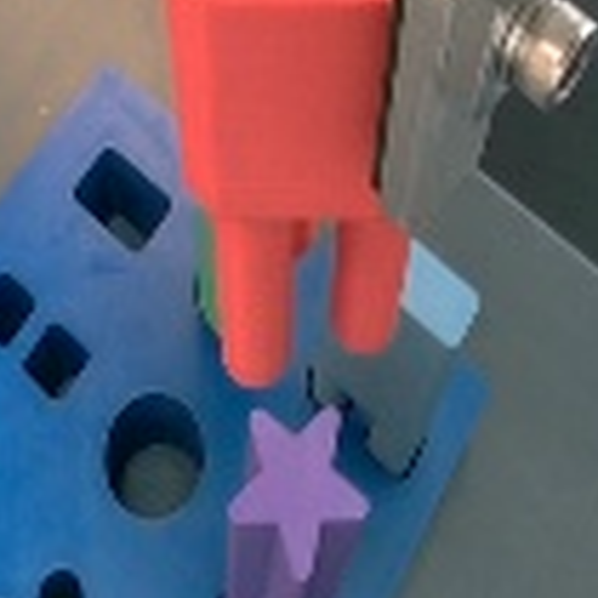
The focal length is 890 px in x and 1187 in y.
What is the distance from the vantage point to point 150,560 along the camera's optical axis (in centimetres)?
37.1

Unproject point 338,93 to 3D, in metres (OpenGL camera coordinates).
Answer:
(0.006, 0.022, -0.128)

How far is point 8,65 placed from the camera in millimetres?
507

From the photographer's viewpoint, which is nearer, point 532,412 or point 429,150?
point 429,150

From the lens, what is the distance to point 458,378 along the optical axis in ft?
1.358

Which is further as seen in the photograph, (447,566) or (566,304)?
(566,304)

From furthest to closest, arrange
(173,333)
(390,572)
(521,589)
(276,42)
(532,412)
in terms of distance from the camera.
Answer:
(532,412) → (521,589) → (173,333) → (390,572) → (276,42)

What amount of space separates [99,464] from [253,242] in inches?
9.46

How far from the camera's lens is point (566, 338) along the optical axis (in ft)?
1.571

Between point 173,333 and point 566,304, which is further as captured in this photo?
point 566,304

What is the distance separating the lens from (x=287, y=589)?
293 mm

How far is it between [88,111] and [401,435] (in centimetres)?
20.0

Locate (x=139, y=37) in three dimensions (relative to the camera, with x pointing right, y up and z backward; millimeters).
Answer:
(-96, 118, -522)

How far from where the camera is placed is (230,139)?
135 mm

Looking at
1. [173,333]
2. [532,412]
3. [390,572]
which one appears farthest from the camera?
[532,412]

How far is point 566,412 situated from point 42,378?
26.1cm

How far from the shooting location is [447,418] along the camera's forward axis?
16.00 inches

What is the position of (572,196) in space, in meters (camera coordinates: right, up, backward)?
(0.146, 0.042, -0.485)

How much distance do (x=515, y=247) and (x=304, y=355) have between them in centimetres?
15.2

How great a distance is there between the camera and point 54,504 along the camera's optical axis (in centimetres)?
37.5

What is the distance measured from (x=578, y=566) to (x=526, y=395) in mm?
66

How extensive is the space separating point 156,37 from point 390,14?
42.8 centimetres

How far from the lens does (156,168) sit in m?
0.434
